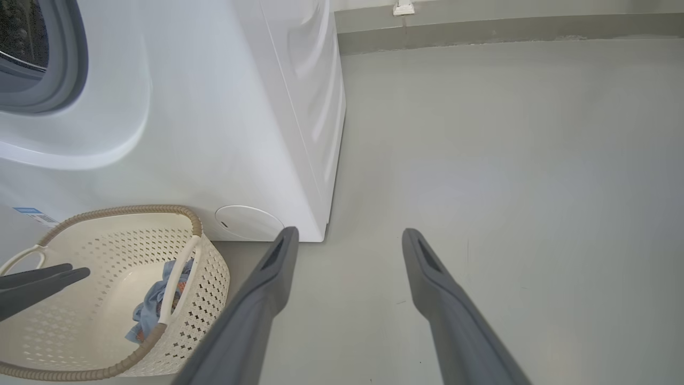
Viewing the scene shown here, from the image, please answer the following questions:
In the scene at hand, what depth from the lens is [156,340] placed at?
259 mm

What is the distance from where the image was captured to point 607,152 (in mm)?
487

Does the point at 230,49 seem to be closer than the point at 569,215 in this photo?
Yes

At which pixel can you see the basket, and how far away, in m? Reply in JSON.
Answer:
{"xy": [118, 210], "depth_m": 0.390}

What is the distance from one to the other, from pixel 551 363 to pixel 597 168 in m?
0.376

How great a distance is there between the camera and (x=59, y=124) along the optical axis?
0.299m

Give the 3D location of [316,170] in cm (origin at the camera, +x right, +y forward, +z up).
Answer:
(-3.8, 38.9, 3.1)

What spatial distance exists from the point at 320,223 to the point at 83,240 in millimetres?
393

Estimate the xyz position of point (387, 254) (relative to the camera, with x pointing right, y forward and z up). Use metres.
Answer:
(0.073, 0.423, -0.101)

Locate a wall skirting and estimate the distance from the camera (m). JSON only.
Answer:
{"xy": [481, 27], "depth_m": 0.790}

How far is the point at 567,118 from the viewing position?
0.564 m

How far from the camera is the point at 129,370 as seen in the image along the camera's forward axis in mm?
248

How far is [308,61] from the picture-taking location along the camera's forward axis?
0.347 metres

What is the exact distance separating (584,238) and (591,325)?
0.441 ft

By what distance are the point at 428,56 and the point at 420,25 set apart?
0.310 feet

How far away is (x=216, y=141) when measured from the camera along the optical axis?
27.8 cm

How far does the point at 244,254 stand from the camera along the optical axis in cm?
46.3

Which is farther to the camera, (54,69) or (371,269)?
(371,269)
